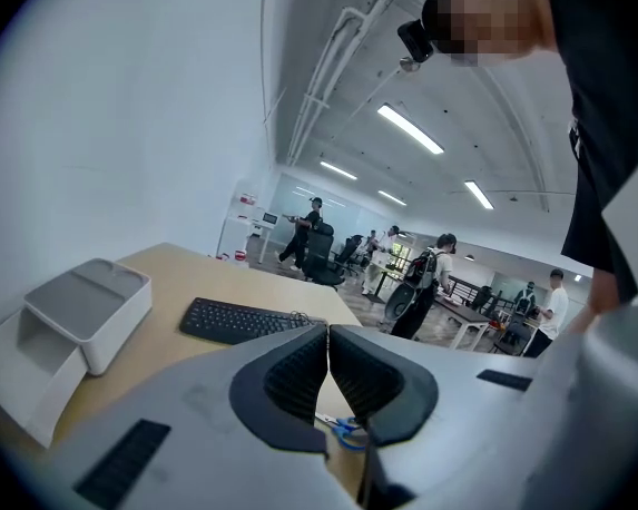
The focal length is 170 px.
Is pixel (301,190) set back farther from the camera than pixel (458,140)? Yes.
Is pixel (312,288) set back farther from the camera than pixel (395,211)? No.
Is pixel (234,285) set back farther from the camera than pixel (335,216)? No.
